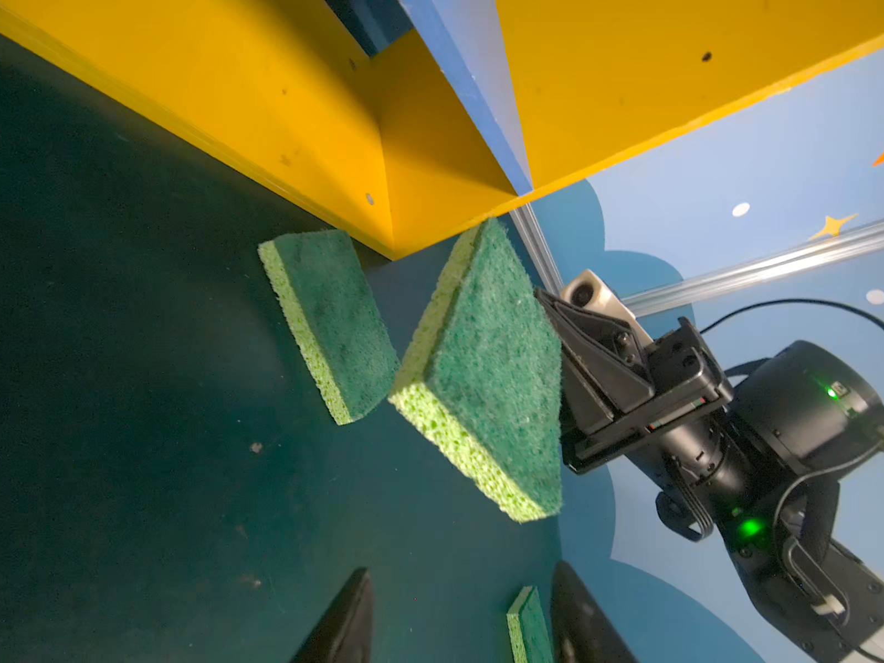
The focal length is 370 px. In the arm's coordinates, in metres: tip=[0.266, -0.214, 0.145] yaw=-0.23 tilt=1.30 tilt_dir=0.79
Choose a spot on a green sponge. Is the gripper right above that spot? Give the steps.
Green sponge: pixel (485, 373)
Where the gripper would land: (160, 587)
Offset right in the image ≈ -0.003 m
Offset up in the image ≈ 0.052 m
Image right, in the arm's axes = (cos(yaw), sin(yaw)) = (cos(-0.23), sin(-0.23)) = (0.974, -0.228)
Image up, in the arm's axes = (-sin(yaw), cos(yaw)) = (0.228, 0.974)
Move = offset right × image right + offset up × image up = -0.003 × (0.974, -0.228) + 0.052 × (0.228, 0.974) = (0.009, 0.051) m
Target = tip + move = (0.266, -0.214) + (0.009, 0.051) = (0.275, -0.163) m
Length of the move = √(0.009² + 0.051²) = 0.052 m
Lined up (within 0.02 m)? 0.052 ≥ 0.02, so no
